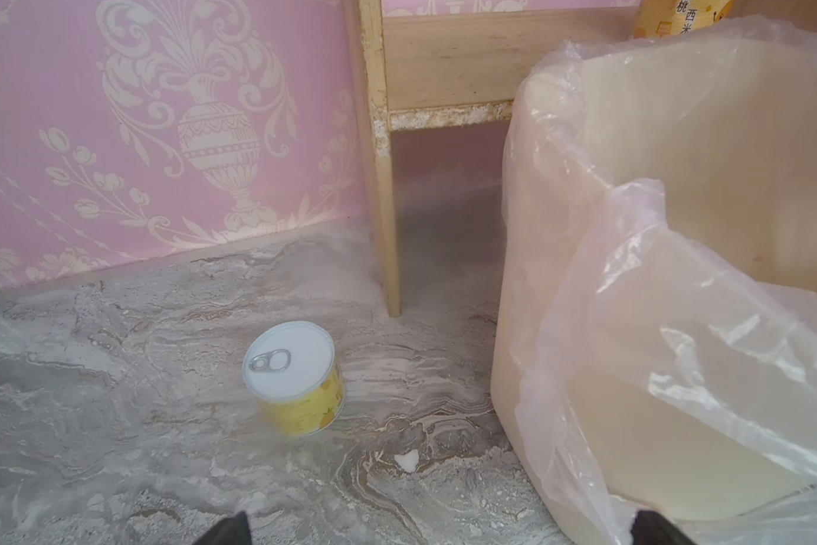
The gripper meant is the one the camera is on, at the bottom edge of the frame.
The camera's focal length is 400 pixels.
how far to strafe and how far to raise or lower to aim at the thin plastic liner -> 6.8 centimetres to the right and 4.2 centimetres up
Is the yellow tin seen at 289,371 within a radius of 41 centimetres around the gripper fingertips? Yes or no? -> yes
What forward distance along the approach axis separates the fingertips from the thin plastic liner? -> 4.2 centimetres
